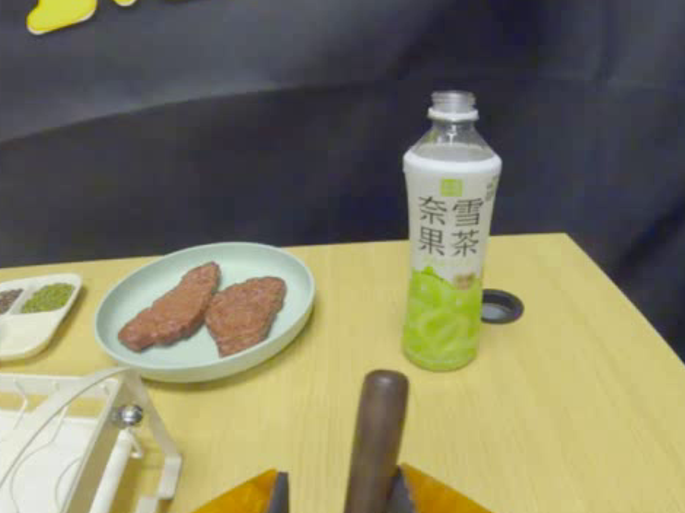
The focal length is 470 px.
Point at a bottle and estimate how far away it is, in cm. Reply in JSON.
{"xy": [453, 166], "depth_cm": 25.3}
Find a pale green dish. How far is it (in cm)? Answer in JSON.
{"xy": [194, 349], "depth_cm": 37.7}
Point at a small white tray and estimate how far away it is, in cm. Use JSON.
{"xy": [19, 331], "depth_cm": 38.9}
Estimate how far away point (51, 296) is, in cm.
45.5
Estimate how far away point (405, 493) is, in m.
0.124
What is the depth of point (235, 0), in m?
0.451
